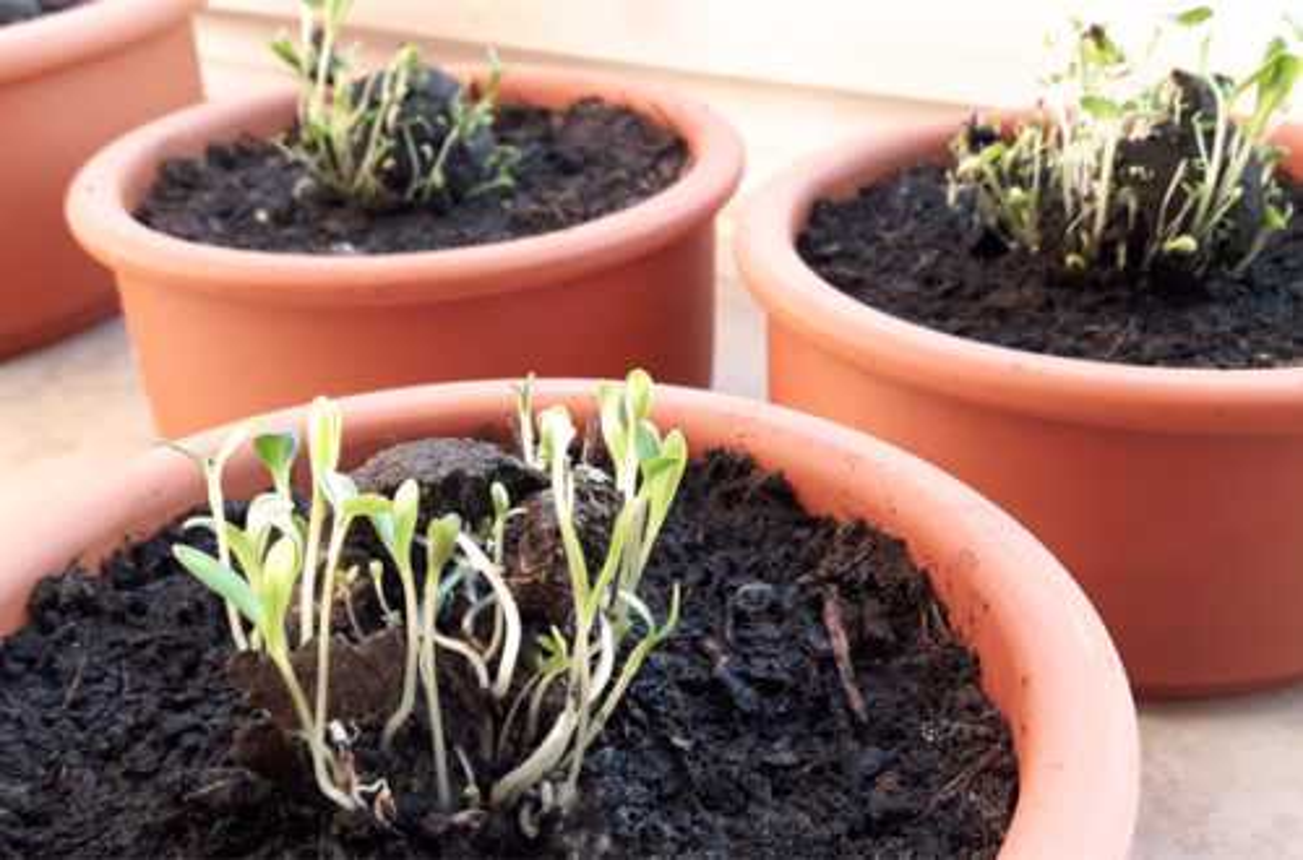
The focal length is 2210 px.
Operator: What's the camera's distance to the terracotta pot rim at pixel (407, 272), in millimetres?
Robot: about 461 mm
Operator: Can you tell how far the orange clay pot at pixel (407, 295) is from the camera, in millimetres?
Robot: about 463 mm
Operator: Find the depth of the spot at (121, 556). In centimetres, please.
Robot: about 37.9 cm
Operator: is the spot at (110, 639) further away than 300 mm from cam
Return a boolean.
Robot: true
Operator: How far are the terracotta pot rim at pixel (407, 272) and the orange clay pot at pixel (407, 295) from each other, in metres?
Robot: about 0.005 m
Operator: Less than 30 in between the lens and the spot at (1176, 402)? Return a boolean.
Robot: true
